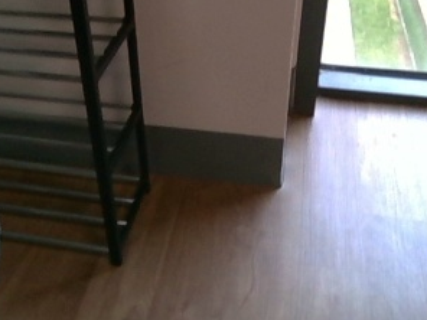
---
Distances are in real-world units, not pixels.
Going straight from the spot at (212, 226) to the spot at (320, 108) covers 0.43 m.
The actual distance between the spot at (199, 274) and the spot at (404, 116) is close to 0.63 m.
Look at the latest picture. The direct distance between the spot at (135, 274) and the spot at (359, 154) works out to 0.53 m.
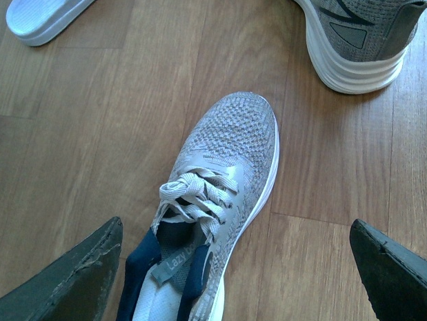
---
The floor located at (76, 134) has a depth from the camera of 0.34 m.
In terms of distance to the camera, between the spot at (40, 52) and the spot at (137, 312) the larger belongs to the spot at (40, 52).
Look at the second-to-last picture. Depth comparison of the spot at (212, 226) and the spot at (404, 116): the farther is the spot at (404, 116).
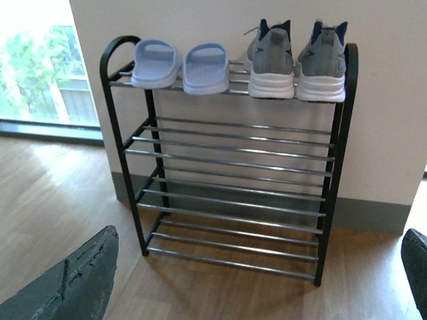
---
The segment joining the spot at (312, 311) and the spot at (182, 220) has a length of 0.46 m.
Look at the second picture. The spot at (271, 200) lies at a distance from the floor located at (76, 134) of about 0.25 m.
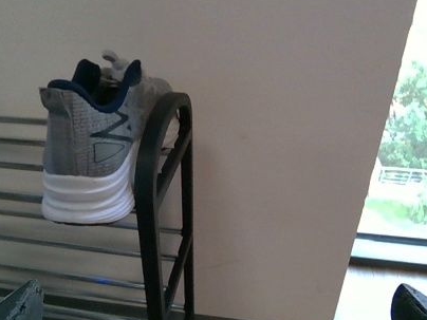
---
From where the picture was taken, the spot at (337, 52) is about 0.53 m away.
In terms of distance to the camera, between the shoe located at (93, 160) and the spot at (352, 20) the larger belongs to the spot at (352, 20).
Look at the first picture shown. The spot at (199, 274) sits 0.95 m from the camera.
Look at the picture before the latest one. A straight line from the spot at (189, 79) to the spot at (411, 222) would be 0.83 m long.
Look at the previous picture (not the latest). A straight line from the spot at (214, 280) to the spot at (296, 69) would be 0.58 m long.
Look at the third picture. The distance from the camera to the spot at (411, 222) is 1.03 m.
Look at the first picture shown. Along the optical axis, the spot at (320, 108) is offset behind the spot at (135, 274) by 0.36 m.
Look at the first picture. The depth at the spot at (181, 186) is 1.11 m.
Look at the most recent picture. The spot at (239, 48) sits 0.53 m from the camera.
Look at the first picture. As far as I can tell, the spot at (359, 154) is 1.19 m from the camera.
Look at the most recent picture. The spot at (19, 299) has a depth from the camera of 0.08 m.
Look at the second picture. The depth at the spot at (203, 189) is 0.20 m.
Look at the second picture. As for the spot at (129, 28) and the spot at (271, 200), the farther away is the spot at (129, 28).
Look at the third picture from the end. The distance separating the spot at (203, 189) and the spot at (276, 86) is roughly 0.17 m.
